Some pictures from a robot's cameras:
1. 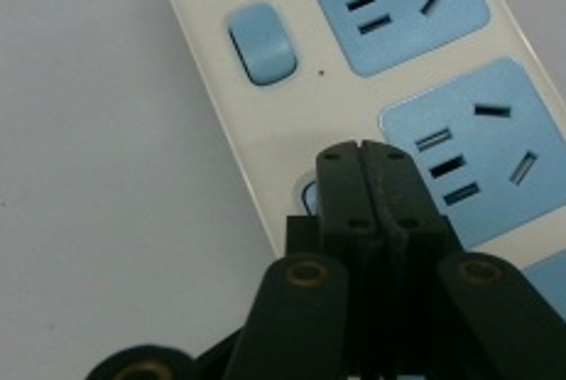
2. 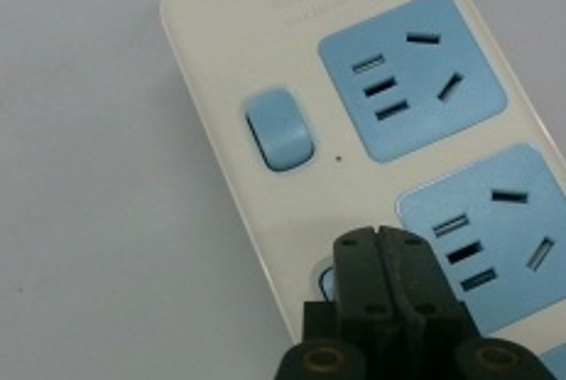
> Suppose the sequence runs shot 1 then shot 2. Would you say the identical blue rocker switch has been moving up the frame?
no
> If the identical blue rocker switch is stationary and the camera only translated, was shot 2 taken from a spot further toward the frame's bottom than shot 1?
no
